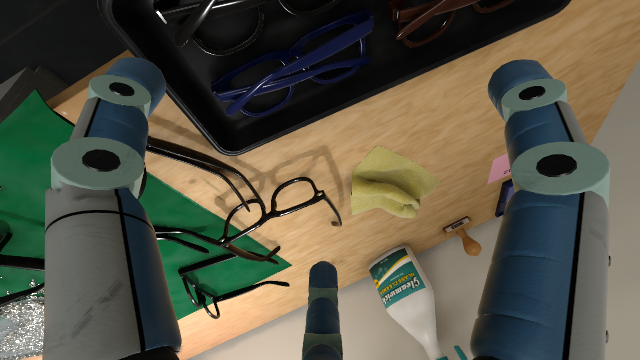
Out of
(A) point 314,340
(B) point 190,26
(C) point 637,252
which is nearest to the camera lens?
(A) point 314,340

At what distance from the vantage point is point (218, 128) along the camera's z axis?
25.8 centimetres

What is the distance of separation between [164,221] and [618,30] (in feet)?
1.93

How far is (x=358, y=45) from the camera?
25.1cm

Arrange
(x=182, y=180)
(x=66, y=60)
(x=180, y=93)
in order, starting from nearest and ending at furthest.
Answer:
(x=180, y=93) < (x=182, y=180) < (x=66, y=60)

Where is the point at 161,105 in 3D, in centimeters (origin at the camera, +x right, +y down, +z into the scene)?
(-13.6, -6.4, 24.2)

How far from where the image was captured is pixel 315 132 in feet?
1.03

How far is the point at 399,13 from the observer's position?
0.722 ft

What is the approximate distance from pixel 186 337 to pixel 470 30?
0.77m

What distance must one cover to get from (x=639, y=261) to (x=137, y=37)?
33.27 inches

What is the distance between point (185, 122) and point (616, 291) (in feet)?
2.54

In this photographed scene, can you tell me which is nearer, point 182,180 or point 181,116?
point 181,116

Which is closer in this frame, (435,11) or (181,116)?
(435,11)

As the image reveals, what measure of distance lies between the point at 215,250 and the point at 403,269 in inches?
14.43

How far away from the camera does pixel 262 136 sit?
0.27 m

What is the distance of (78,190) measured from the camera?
0.06 m

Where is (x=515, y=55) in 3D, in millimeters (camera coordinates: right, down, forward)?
(218, -139, 316)

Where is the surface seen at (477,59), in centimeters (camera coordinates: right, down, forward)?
(17.0, -13.0, 30.4)

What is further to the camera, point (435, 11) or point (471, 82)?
point (471, 82)

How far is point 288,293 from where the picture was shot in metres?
0.63

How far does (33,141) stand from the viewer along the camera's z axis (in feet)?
0.76

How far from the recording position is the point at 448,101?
1.108 feet

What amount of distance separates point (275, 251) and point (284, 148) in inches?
8.04
